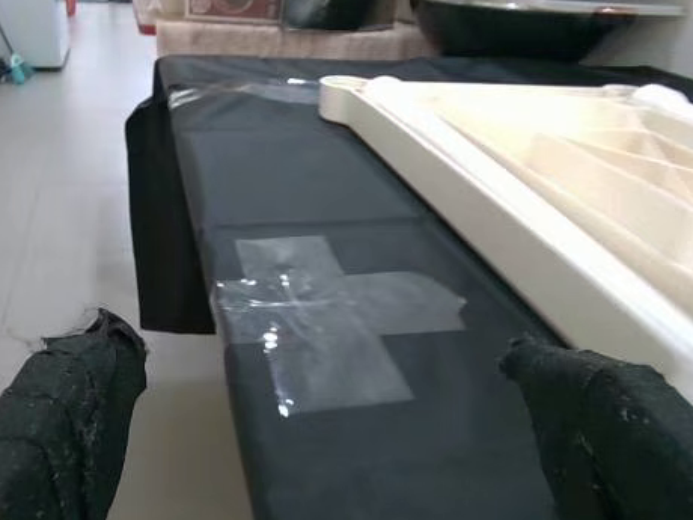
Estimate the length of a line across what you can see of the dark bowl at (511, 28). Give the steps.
True size ~ 29.5 cm
Opposite edges: (417, 21), (606, 36)
Apparent size = sqrt((606 - 417)**2 + (36 - 21)**2) = 190 px
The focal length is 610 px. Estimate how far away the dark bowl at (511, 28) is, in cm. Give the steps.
Depth = focal length * true size / apparent size = 610 * 29.5 / 190 = 94.7 cm
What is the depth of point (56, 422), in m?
0.072
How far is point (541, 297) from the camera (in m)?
0.311
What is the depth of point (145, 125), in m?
0.863
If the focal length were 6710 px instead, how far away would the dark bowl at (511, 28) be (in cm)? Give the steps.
Depth = focal length * true size / apparent size = 6710 * 29.5 / 190 = 1041.8 cm
